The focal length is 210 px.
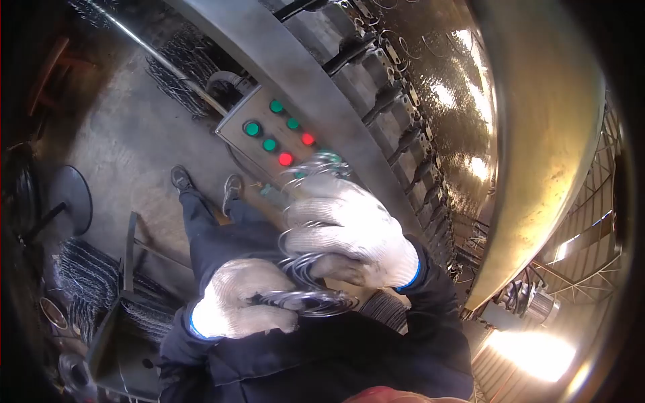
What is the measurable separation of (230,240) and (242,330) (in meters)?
0.481

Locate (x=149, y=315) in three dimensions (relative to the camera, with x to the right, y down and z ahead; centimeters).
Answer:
(-68.6, 47.3, 55.2)

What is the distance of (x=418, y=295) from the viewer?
285 mm

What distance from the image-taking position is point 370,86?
22.5 centimetres

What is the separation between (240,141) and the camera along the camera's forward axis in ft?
1.163

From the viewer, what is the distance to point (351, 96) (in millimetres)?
217

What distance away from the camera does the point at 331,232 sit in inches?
7.15

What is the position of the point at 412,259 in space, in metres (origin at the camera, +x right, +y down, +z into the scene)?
(0.116, 0.068, 0.217)

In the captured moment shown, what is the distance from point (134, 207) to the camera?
82.4 cm

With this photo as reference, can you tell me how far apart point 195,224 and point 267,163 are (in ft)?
1.628

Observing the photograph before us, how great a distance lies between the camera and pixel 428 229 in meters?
0.458

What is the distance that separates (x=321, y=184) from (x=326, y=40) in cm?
16.2

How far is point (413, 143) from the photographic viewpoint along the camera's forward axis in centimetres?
30.2

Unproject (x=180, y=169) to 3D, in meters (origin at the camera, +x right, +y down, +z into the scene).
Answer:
(-0.707, -0.175, 0.917)

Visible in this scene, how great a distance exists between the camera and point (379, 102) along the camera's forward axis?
24.2cm

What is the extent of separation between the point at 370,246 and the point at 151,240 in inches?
51.87

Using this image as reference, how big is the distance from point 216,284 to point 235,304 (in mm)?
27
